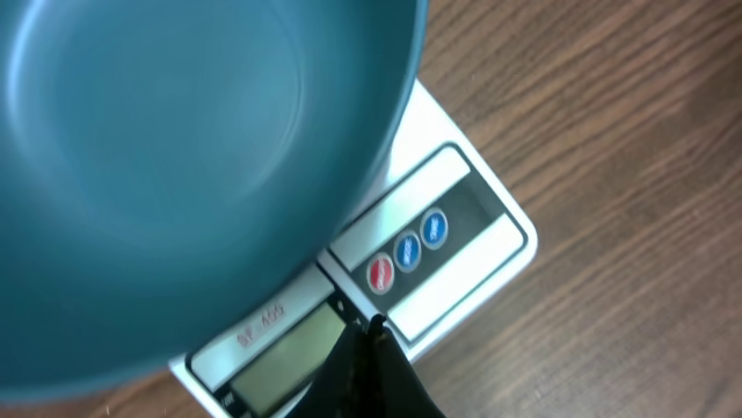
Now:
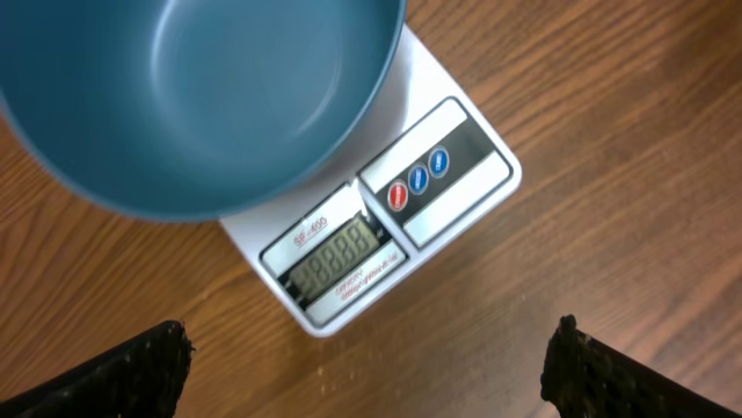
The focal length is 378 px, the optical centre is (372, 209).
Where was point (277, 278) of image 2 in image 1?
[213, 391]
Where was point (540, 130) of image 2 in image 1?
[553, 183]
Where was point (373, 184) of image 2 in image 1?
[348, 258]
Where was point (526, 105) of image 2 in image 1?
[536, 151]
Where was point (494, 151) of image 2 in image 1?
[504, 213]
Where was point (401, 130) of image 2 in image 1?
[385, 186]
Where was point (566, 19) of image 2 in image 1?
[579, 48]
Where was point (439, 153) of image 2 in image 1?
[436, 217]
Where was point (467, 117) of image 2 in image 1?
[470, 170]
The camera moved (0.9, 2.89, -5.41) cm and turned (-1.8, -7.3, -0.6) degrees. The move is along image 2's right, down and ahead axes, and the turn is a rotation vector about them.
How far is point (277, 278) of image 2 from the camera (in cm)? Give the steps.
Same point in image 1: (213, 391)
Lens distortion: small
Without the rotation = (213, 391) rotated by (1.8, 7.3, 0.6) degrees = (267, 368)
Shift in y = 368 - 278 = 90 px
Pixels from centre = 368 - 209 = 159 px
Depth = (focal length * move down - pixels from centre * move ahead) / shift = (378 * 2.89 - 159 * (-5.41)) / 90 = (1092.42 - (-860.19)) / 90 = 1952.61 / 90 = 21.7 cm
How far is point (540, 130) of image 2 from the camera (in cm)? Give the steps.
Same point in image 1: (553, 183)
Lens distortion: small
Without the rotation = (553, 183) rotated by (1.8, 7.3, 0.6) degrees = (617, 171)
Shift in x = 617 - 540 = 77 px
Pixels from centre = 617 - 372 = 245 px
Depth = (focal length * move right - pixels from centre * move ahead) / shift = (378 * 0.9 - 245 * (-5.41)) / 77 = (340.2 - (-1325.45)) / 77 = 1665.65 / 77 = 21.6 cm
